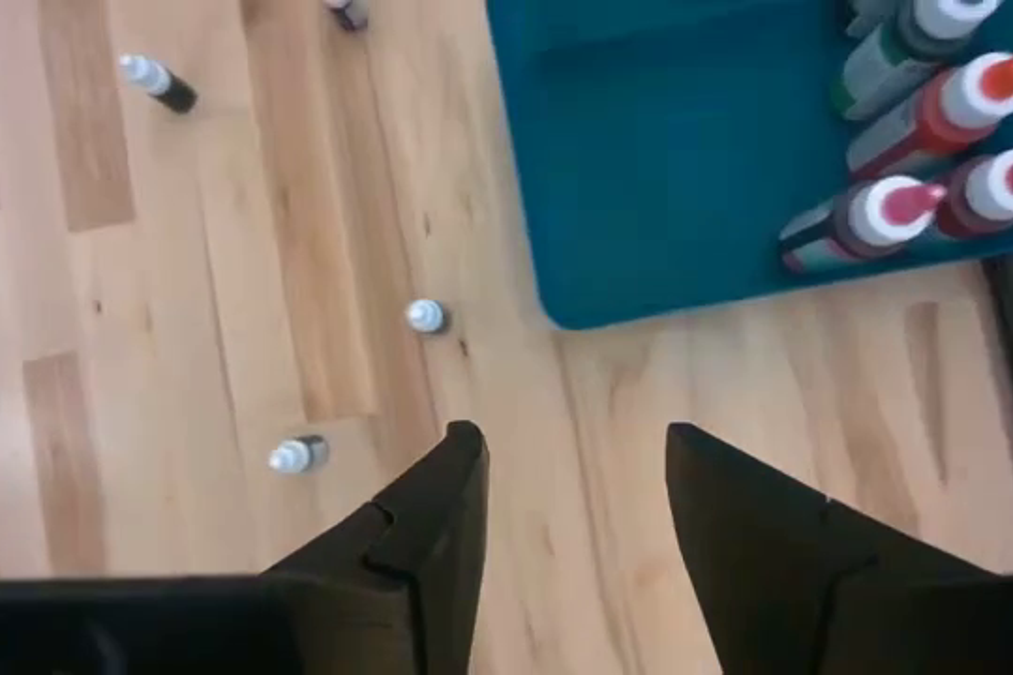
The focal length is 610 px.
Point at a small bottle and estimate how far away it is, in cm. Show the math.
Pixel: (957, 109)
Edges: (935, 79), (971, 143)
Apparent size = √((971 - 935)² + (143 - 79)²) = 73 px
Real size ≈ 3.2 cm
Distance from the camera = focal length · real size / apparent size = 610 · 3.2 / 73 = 26.7 cm
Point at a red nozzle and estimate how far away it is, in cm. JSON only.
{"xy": [912, 203], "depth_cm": 24.4}
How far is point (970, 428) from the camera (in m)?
0.338
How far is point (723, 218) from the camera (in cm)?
35.1
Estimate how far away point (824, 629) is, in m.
0.061
